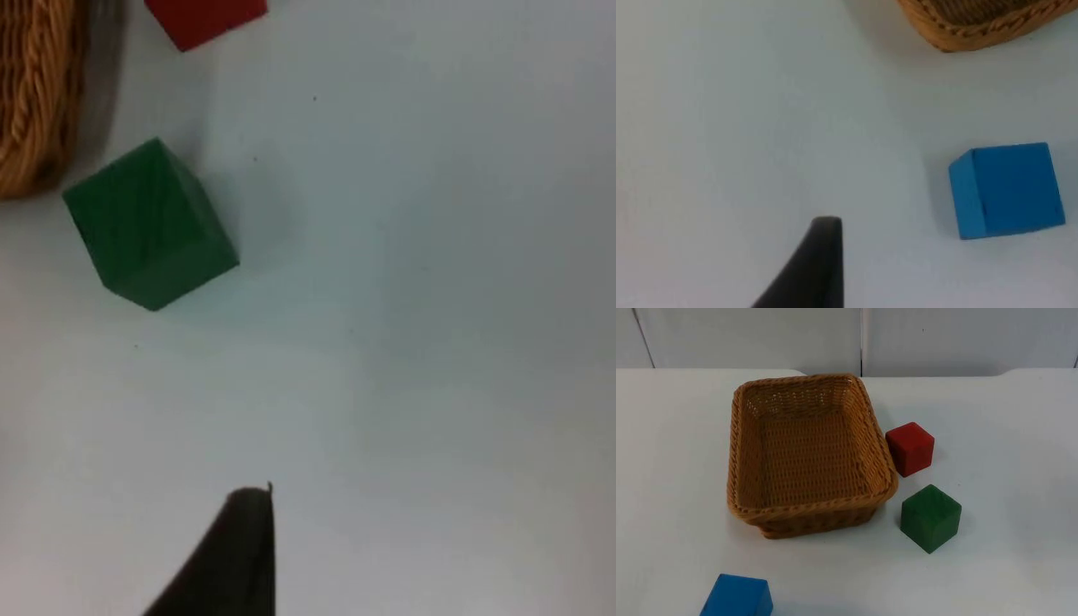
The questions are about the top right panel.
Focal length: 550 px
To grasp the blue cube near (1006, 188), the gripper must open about 6.4 cm.
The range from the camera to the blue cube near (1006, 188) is 32.1 cm.
